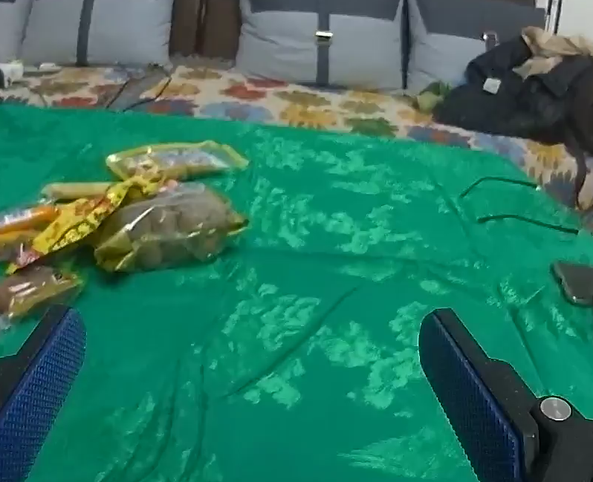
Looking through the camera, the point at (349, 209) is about 0.511m away.
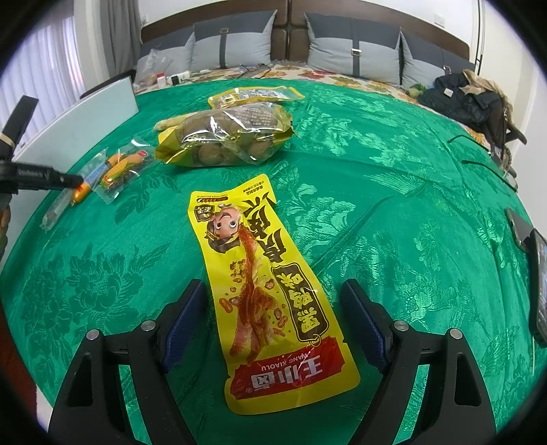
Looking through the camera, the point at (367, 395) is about 0.078m away.
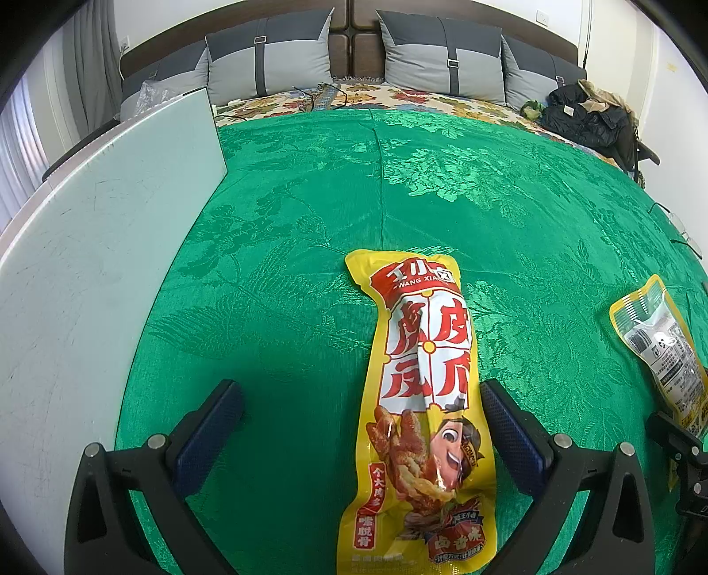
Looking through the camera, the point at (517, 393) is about 0.109m away.
